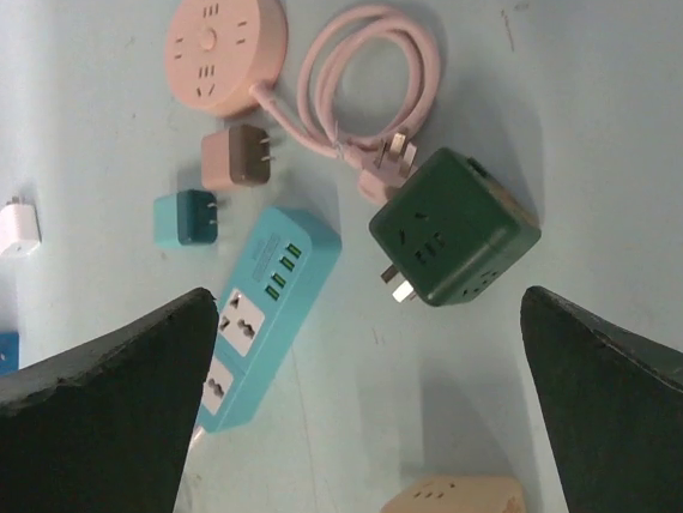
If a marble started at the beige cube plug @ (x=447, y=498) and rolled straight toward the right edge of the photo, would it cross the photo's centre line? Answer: no
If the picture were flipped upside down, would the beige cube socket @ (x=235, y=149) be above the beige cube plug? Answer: no
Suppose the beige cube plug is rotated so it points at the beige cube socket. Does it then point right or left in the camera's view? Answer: left
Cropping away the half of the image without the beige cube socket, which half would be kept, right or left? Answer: left
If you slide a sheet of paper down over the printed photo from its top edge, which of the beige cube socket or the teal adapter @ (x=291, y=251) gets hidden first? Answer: the beige cube socket
